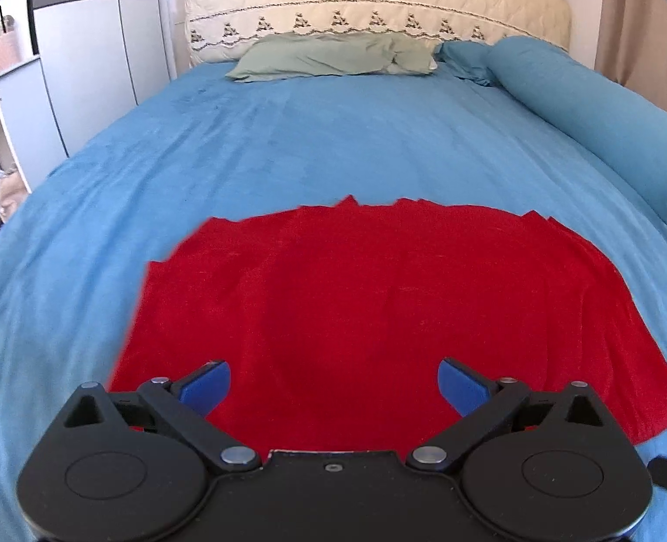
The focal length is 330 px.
- 600 millimetres — is pixel <387, 58> closer than that to the camera?
(A) Yes
(B) No
- (B)
- How far is pixel <460, 70> from me, looking through this camera?
(A) 548 millimetres
(B) 933 millimetres
- (B)
- So how far away from us is pixel <585, 319> in this picture?
(A) 439 millimetres
(B) 106 millimetres
(C) 216 millimetres
- (C)
- depth of pixel <573, 428>
(A) 40 millimetres
(B) 27 millimetres
(C) 57 millimetres
(D) 83 millimetres
- (C)
- Report the point-to-point distance between pixel <585, 319> and pixel <460, 70>.
(A) 5674 millimetres
(B) 3256 millimetres
(C) 1869 millimetres
(D) 1072 millimetres
- (D)
- Is pixel <277, 31> nearer than 460 millimetres to the camera or not?
(A) No
(B) Yes
- (A)
- Distance of pixel <201, 167> from the lens?
(A) 104 millimetres
(B) 208 millimetres
(C) 836 millimetres
(D) 417 millimetres
- (D)
